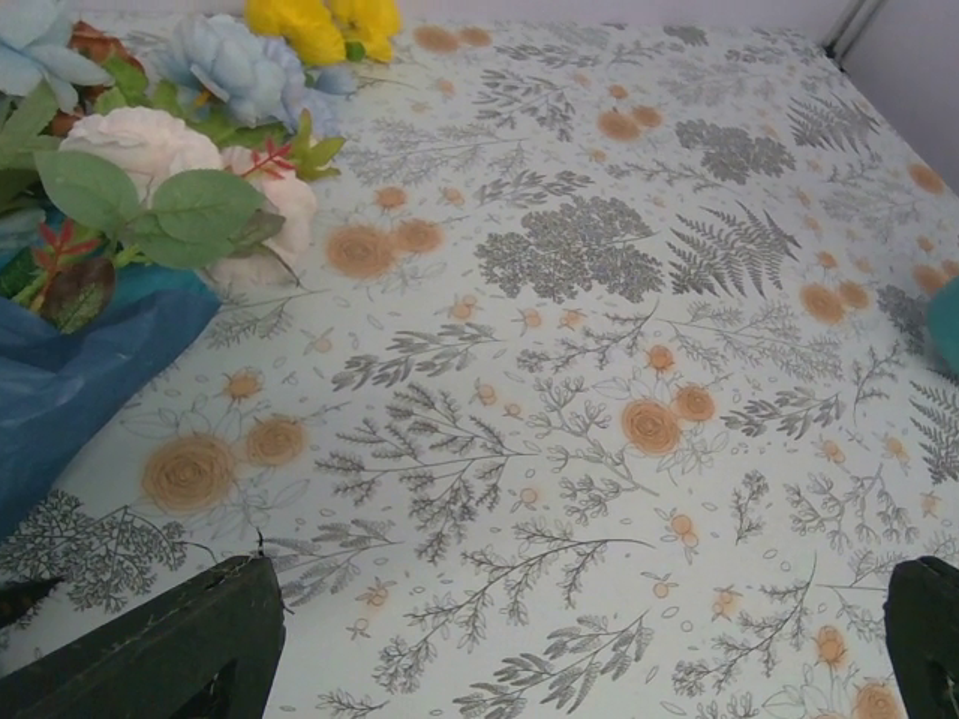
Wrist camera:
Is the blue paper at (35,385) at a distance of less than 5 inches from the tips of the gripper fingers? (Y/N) N
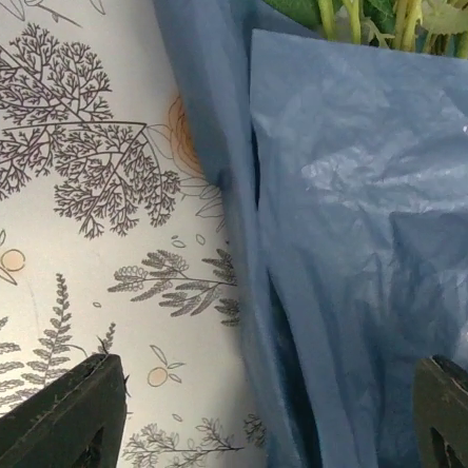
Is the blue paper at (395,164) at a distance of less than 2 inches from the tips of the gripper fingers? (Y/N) N
